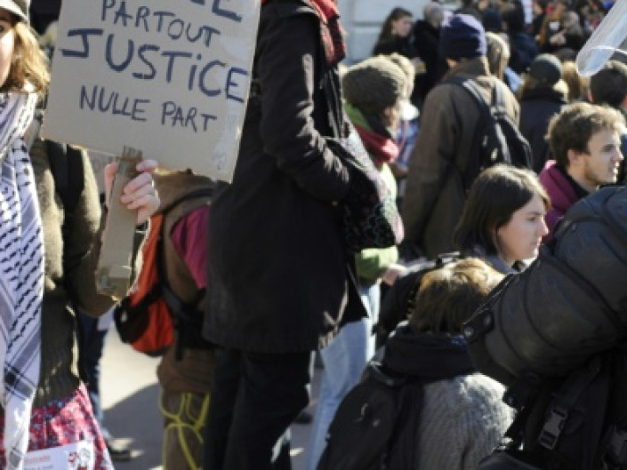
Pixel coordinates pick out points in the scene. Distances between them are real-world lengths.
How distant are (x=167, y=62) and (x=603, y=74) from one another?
4.21m

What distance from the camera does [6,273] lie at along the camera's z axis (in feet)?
8.08

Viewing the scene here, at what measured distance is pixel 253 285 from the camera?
3.38 metres

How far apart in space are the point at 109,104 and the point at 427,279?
1088 mm

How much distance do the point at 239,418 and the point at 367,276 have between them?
1.02m

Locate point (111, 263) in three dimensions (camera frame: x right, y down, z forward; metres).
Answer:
(-0.44, 0.06, 2.52)

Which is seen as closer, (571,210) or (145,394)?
(571,210)

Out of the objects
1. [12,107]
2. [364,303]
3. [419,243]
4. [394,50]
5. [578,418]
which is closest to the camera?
[578,418]

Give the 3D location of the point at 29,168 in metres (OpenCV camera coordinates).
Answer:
(-0.63, -0.15, 2.56)

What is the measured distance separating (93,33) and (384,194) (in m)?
1.26

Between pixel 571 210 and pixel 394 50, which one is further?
pixel 394 50

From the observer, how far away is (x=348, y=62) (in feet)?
36.0

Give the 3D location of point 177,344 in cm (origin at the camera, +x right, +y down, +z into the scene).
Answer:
(-46, 37, 387)

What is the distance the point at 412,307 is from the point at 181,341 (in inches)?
32.7

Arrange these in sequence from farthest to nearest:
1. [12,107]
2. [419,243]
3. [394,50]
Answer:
[394,50] > [419,243] > [12,107]

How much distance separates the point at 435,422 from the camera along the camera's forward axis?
302 cm

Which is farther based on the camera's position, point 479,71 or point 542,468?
point 479,71

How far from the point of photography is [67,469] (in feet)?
8.41

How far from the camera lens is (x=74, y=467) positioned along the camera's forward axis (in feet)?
8.49

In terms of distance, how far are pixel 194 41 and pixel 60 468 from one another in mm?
988

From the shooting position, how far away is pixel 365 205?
342 centimetres

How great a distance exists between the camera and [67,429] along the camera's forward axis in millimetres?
2591

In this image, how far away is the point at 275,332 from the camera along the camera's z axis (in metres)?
3.38
